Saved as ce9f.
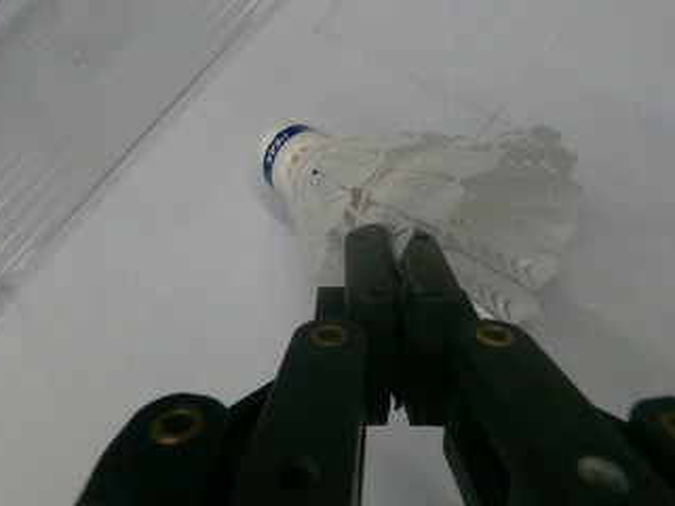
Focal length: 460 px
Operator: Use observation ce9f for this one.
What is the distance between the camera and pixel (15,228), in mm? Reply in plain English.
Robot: It's roughly 213 mm from the lens.
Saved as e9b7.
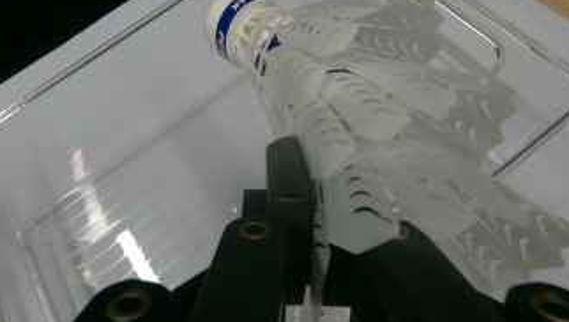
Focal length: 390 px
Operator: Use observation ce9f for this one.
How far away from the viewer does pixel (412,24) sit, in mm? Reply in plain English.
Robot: Looks like 187 mm.
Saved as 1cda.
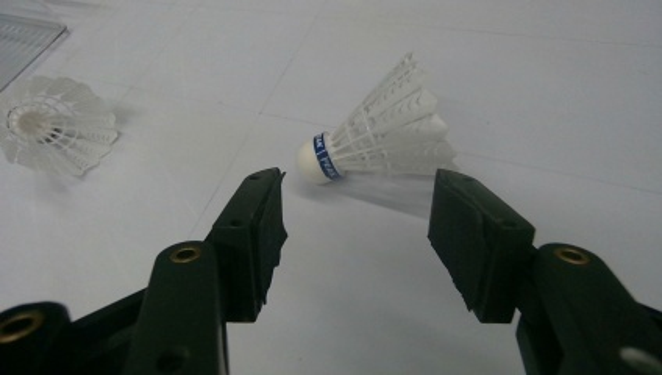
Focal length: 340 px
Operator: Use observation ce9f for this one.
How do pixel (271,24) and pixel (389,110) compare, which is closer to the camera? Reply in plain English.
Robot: That would be pixel (389,110).
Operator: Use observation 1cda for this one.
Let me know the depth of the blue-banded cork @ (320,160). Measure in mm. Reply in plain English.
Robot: It's 174 mm away.
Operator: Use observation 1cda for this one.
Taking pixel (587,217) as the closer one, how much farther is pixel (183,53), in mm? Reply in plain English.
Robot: Estimated 115 mm.
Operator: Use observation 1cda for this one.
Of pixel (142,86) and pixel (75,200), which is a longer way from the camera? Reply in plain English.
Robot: Pixel (142,86), I'd say.
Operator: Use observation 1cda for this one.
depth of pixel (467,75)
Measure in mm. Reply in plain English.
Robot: That's 214 mm.
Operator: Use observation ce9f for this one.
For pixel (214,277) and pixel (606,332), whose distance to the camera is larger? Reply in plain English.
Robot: Probably pixel (214,277).
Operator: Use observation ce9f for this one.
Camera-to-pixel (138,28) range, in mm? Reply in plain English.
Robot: Pixel (138,28) sits about 236 mm away.
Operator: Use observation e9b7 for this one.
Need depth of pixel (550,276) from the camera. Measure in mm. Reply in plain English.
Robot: I'd estimate 187 mm.
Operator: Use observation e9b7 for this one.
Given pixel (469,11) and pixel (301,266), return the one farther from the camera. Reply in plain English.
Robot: The farther one is pixel (469,11).
